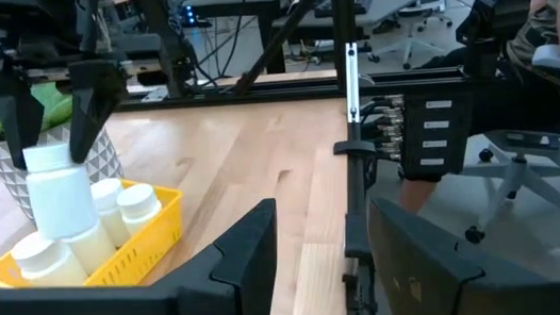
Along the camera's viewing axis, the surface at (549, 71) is 103 cm out.
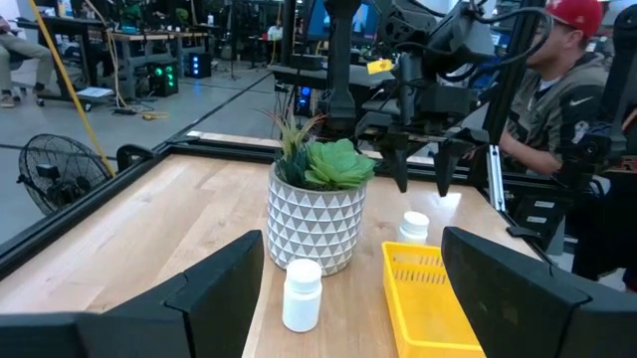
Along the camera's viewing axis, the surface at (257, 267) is 10 cm out.
